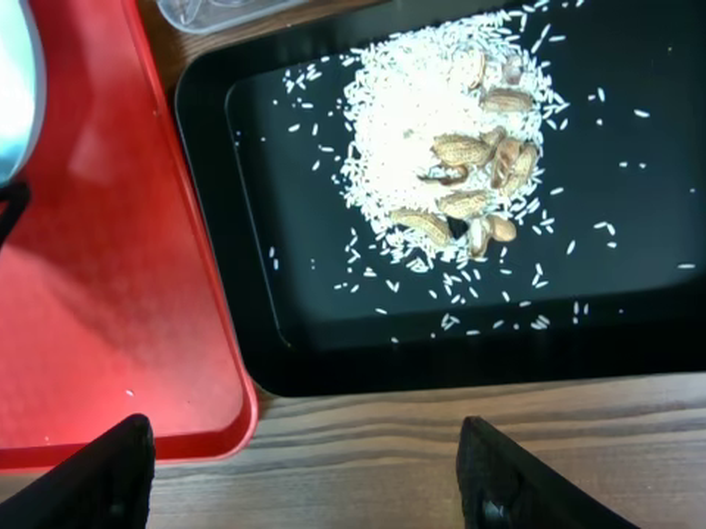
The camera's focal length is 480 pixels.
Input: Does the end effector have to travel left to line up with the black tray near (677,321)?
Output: No
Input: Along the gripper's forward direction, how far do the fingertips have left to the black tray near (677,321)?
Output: 0.139 m
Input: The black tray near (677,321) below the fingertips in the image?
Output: No
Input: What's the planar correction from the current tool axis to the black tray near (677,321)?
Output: 0.192 m to the right, 0.057 m down
